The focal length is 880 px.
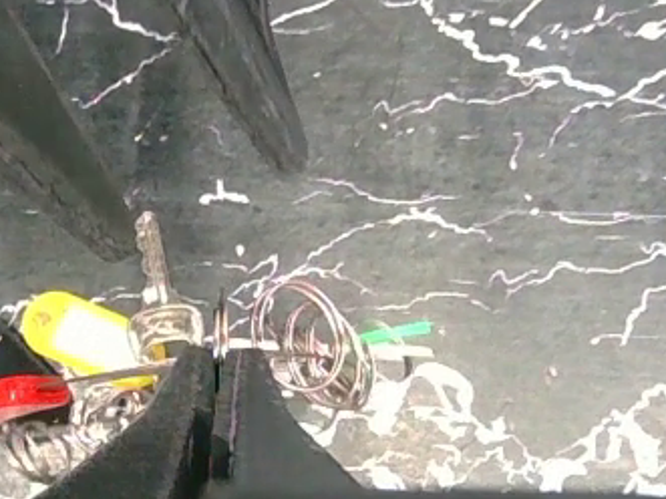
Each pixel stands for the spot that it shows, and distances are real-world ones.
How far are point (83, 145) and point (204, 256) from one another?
0.136 meters

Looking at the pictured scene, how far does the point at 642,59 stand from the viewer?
31.8cm

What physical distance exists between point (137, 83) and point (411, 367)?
13.5 centimetres

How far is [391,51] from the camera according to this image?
0.311 metres

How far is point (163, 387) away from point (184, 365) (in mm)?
10

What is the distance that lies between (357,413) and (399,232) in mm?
62

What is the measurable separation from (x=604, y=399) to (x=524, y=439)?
3.0 centimetres

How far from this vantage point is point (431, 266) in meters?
0.298

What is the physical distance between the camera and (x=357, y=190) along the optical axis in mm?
301

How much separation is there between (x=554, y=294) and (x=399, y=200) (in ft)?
0.200

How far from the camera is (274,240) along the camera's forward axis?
0.295 meters

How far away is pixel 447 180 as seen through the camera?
0.304 metres

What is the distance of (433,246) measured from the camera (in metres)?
0.299

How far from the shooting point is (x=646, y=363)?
29.8 cm

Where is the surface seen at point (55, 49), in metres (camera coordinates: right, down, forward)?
(-0.098, -0.071, 0.302)

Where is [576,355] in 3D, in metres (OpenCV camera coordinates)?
(0.080, 0.035, 0.296)

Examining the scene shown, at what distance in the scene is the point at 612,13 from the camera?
0.320 m

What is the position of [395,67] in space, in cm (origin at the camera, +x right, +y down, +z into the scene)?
(2.1, -6.4, 31.0)
